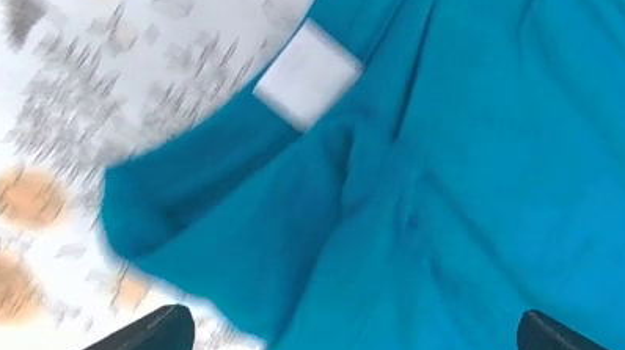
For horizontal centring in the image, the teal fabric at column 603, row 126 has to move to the left.
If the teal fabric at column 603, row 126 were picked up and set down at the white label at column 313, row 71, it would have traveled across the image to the left.
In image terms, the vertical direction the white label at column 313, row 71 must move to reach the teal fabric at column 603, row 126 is down.
